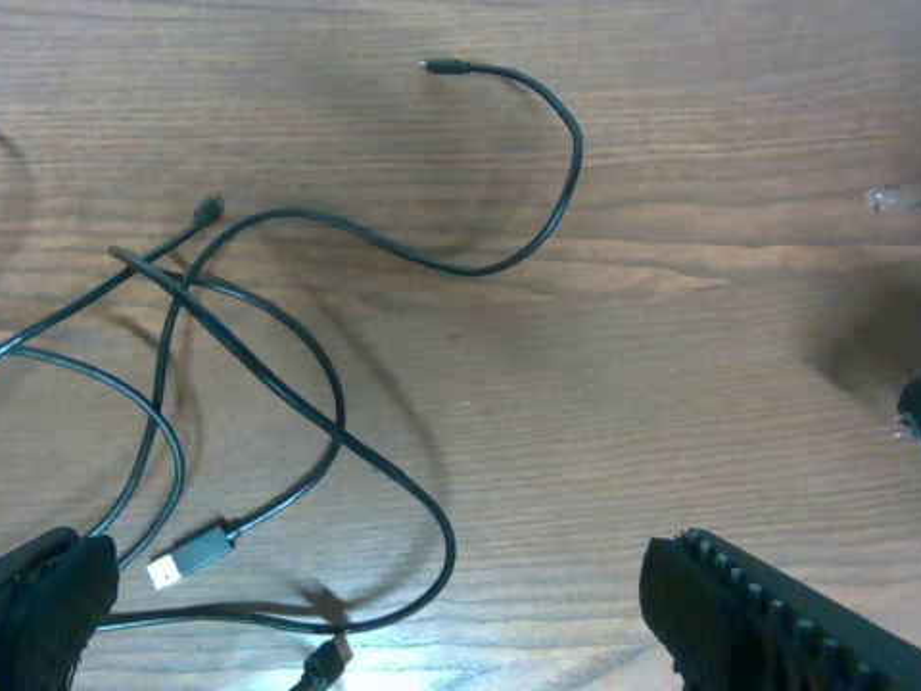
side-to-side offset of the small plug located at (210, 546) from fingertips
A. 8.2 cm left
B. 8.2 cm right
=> A. 8.2 cm left
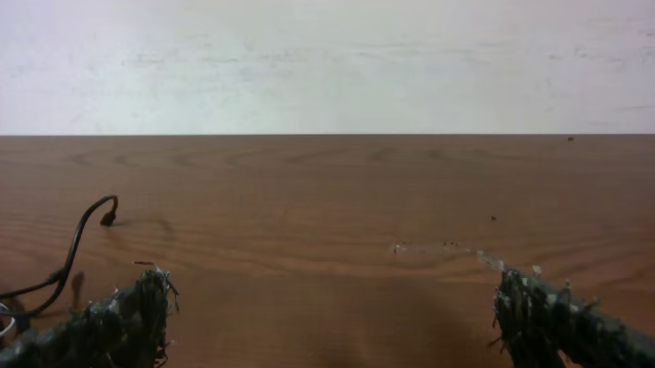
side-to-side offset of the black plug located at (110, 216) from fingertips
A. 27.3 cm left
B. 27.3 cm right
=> A. 27.3 cm left
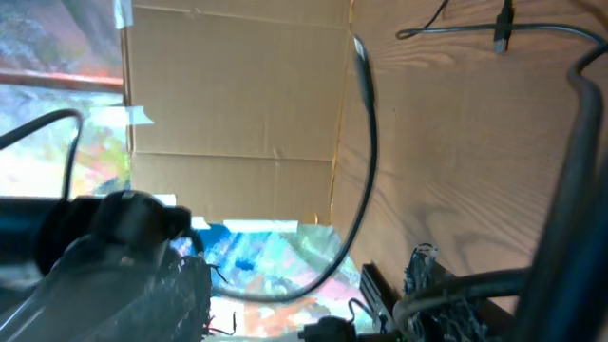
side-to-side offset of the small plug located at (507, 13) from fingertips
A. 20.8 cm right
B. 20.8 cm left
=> A. 20.8 cm right
